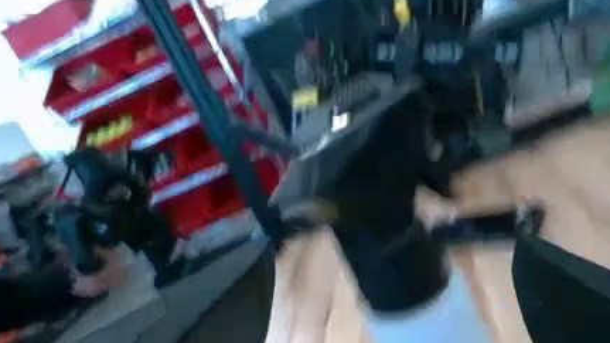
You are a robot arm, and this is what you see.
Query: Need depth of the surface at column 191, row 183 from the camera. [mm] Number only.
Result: 3543
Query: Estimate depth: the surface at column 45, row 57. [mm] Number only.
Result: 2730
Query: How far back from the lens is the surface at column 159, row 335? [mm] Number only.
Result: 62
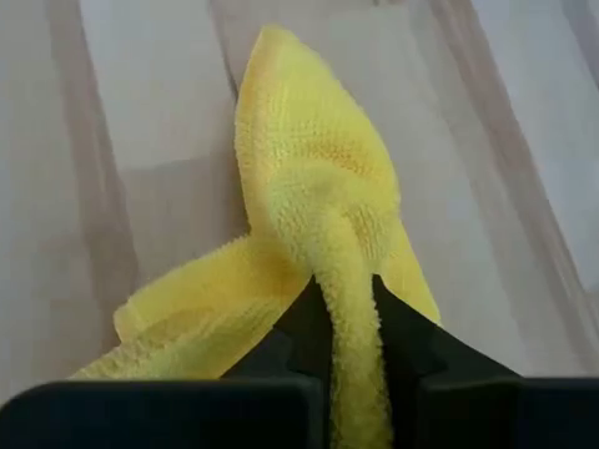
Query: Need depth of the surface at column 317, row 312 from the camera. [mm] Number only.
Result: 80
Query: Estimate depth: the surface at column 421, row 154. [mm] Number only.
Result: 168
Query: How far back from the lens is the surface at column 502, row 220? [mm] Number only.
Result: 172
